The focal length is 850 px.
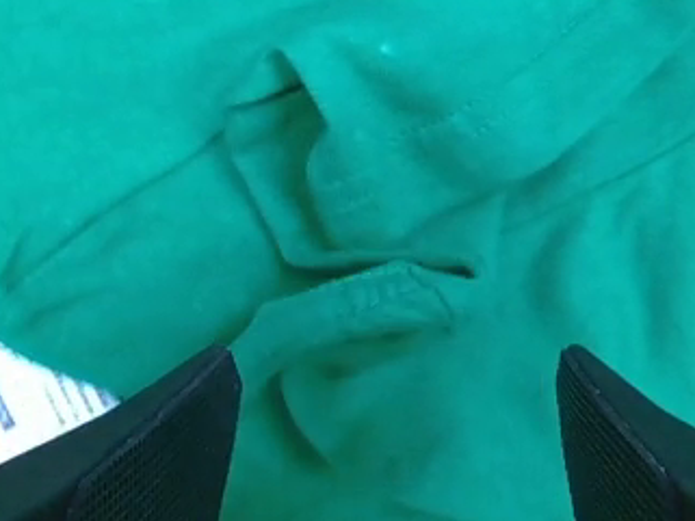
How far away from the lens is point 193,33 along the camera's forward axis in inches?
8.02

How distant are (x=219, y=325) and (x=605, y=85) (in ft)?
0.352

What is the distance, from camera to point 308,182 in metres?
0.192

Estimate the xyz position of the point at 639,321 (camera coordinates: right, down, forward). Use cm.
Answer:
(7.4, 1.5, 20.7)

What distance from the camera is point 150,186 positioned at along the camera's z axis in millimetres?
201

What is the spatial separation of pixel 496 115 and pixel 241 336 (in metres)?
0.079

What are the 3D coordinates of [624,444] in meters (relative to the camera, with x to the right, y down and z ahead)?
(0.033, 0.022, 0.099)

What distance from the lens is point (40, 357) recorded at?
195mm

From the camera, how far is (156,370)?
201 millimetres

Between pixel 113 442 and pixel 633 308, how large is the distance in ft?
0.477

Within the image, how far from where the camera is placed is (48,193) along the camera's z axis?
19.8cm

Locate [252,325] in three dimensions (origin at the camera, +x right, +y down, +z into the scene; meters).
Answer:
(-0.021, 0.014, 0.191)

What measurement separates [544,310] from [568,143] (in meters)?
0.043

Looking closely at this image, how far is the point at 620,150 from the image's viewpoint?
8.02 inches

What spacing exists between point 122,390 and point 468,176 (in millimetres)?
93

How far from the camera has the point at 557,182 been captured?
8.17 inches

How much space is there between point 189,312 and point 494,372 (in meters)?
0.074

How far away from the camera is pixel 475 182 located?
0.193 metres
